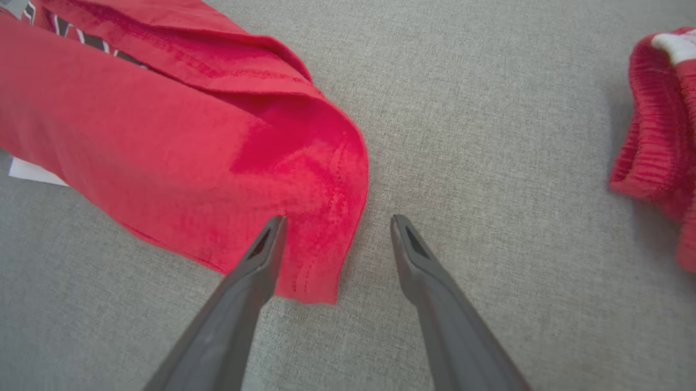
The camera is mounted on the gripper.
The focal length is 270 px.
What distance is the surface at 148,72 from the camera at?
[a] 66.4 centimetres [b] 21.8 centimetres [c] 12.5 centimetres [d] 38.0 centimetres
c

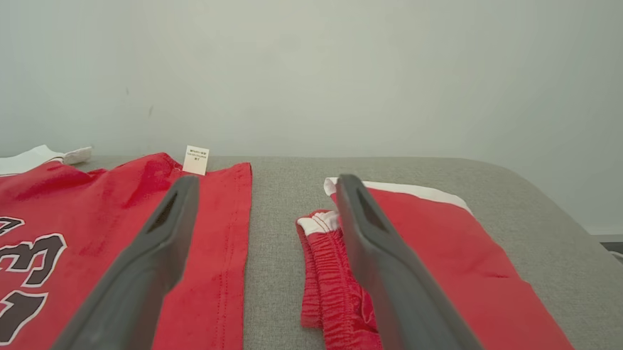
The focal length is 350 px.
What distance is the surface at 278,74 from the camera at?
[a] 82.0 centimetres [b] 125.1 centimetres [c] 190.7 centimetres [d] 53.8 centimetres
d

